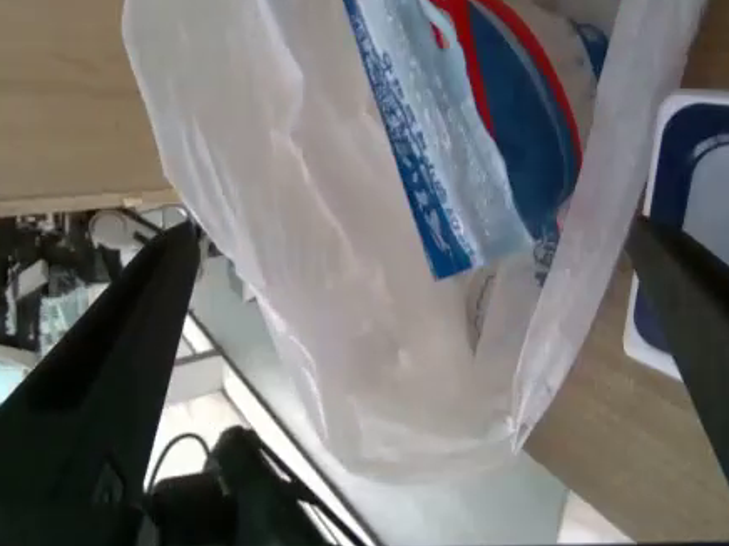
Relative to the point at (121, 89), how far back does the point at (10, 293) sit?

about 0.809 metres

From this vantage point, how far off is the point at (278, 304)?

about 0.247 metres

Let me know the depth of the point at (698, 328).

about 0.098 metres

Give me the range from the camera to the point at (639, 111).

about 0.180 metres

Please compute the straight-line distance between the point at (10, 293) and the point at (698, 328).

about 1.634 metres

how far is it the point at (639, 111) to the point at (455, 353)

about 0.176 metres

Tell me how far into the scene the point at (683, 453) sits, measured from the camera.

about 0.239 metres

Judging from the image, how far is the point at (278, 304) from the point at (683, 453)?

about 0.190 metres

